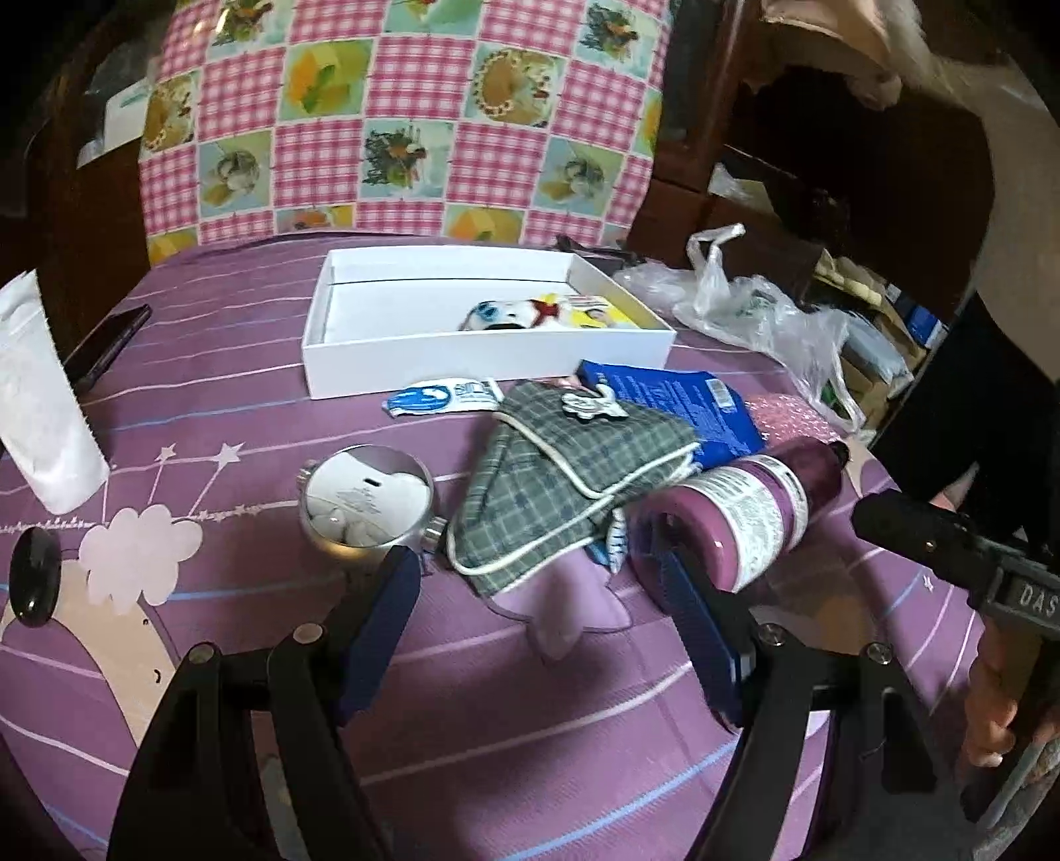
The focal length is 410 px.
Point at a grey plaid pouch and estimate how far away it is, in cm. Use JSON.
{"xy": [550, 479], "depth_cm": 16.0}
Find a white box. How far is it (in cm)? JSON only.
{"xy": [388, 309], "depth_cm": 32.4}
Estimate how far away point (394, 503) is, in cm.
16.2
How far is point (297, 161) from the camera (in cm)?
36.5
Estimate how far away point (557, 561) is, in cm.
17.8
